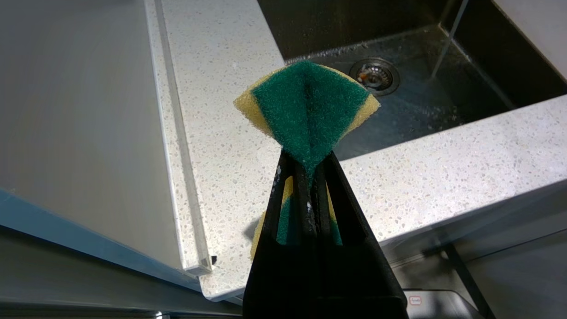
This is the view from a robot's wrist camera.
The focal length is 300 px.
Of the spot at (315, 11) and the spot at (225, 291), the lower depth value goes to the spot at (225, 291).
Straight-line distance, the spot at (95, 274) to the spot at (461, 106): 65cm.
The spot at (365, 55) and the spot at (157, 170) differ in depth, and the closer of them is the spot at (157, 170).
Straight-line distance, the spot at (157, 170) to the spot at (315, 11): 47cm.
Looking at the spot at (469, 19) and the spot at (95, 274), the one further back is the spot at (469, 19).
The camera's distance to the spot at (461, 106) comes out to 60cm.
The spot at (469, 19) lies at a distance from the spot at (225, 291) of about 69cm.
